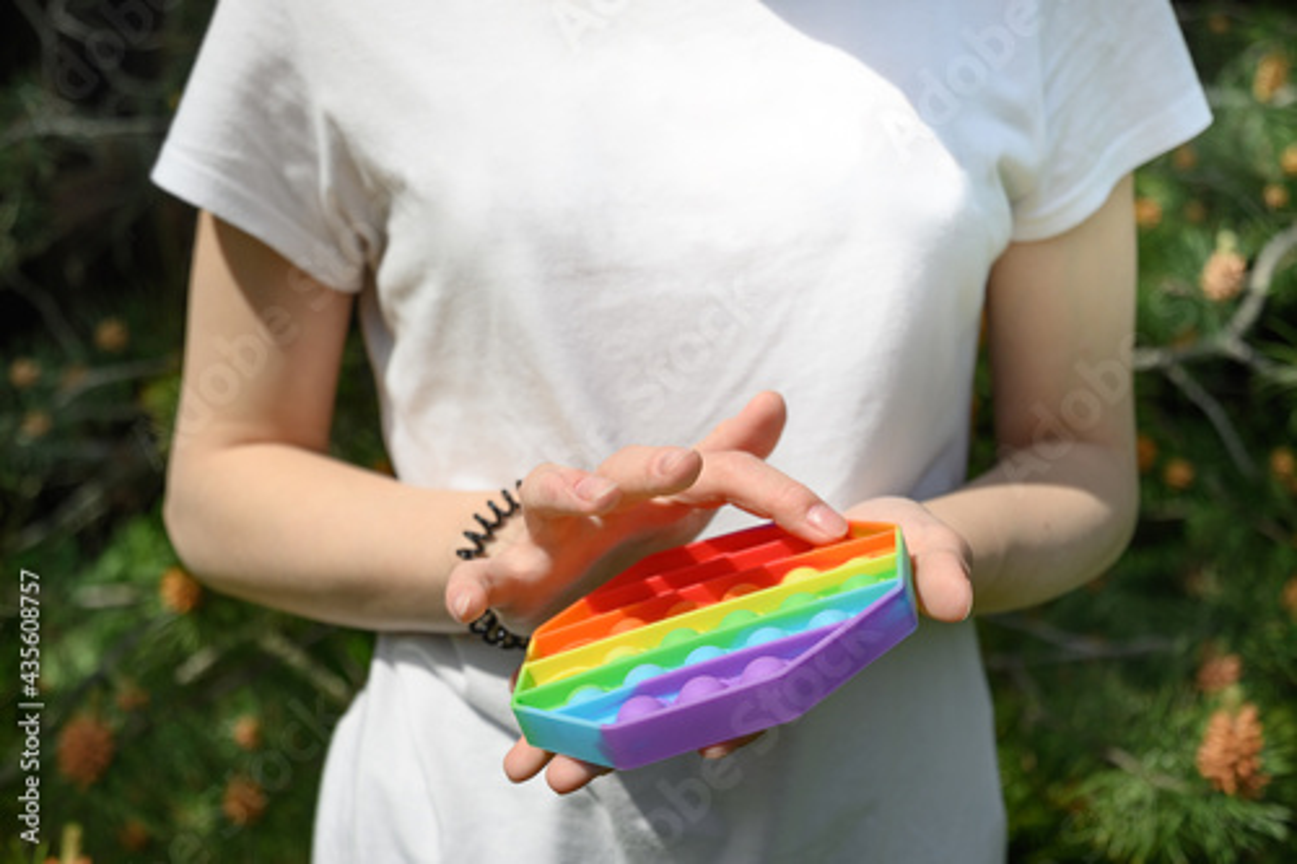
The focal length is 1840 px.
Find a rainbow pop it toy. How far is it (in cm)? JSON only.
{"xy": [712, 642], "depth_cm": 51.3}
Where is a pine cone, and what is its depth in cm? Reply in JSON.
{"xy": [1233, 753], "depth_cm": 77.5}
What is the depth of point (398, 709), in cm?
59.0
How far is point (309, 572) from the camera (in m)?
0.580
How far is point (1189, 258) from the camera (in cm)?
84.8
